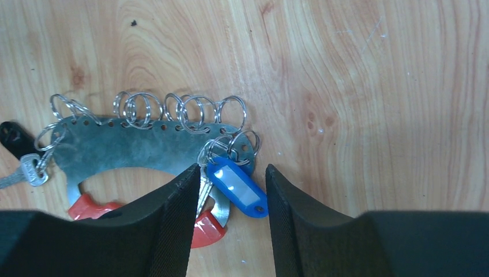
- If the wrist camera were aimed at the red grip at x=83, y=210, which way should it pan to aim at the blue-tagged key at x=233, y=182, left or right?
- Right.
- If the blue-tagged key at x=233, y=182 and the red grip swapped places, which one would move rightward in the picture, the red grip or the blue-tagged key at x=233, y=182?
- The red grip.
